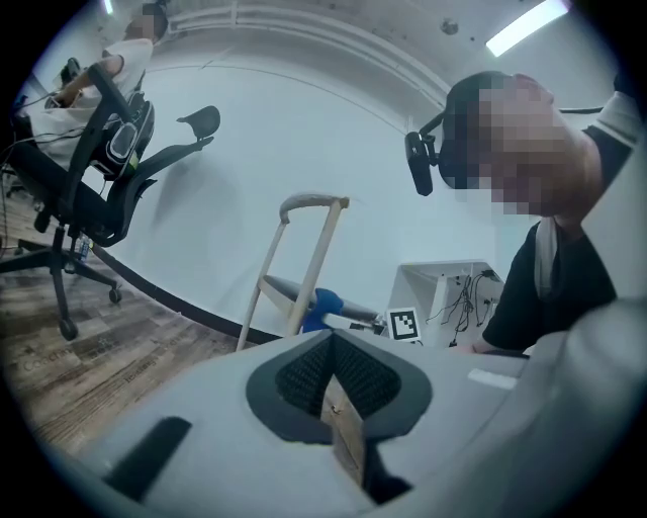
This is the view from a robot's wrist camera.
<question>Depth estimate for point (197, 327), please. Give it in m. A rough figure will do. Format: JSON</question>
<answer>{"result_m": 0.64}</answer>
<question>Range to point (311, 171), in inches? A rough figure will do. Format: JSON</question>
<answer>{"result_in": 38}</answer>
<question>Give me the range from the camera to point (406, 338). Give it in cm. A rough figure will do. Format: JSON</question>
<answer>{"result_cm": 24}</answer>
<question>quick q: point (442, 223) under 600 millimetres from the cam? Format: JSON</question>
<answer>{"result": false}</answer>
